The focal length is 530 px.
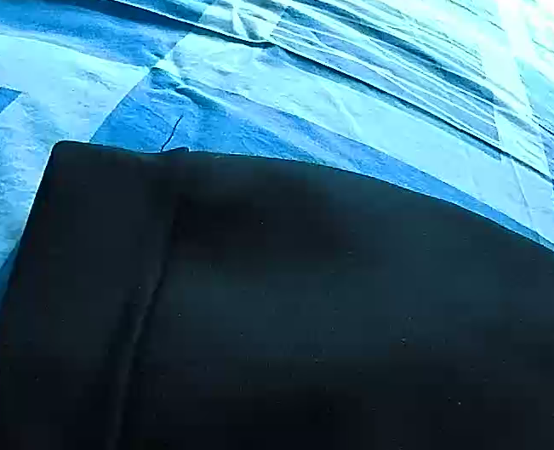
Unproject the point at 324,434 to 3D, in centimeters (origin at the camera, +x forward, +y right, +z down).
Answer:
(11.6, 1.1, 4.9)

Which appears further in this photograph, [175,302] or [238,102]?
[238,102]

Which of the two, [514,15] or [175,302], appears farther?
[514,15]

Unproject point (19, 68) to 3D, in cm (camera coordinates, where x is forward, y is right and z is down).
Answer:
(20.2, -10.9, -7.3)

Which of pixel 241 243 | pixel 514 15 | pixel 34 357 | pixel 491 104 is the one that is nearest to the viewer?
pixel 34 357

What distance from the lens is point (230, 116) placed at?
216mm

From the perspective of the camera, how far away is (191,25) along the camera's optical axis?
0.262 meters

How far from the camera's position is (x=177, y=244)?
0.463ft

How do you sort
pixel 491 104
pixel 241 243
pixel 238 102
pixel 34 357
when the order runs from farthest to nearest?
pixel 491 104, pixel 238 102, pixel 241 243, pixel 34 357

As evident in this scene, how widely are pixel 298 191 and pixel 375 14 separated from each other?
0.241 m

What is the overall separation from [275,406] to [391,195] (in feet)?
0.281

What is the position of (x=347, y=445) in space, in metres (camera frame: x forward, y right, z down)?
(0.116, 0.017, 0.052)

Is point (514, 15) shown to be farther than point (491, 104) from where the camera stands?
Yes

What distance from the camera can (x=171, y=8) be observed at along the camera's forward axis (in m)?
0.270

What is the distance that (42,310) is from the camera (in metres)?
0.119

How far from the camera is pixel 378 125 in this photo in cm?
24.7

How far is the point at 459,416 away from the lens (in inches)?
5.05

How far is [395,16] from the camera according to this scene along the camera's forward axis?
35.5 cm

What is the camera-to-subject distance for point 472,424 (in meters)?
0.128

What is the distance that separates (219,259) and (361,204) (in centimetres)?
5.0

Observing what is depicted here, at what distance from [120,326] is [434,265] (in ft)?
0.313

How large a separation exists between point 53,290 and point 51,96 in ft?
0.343
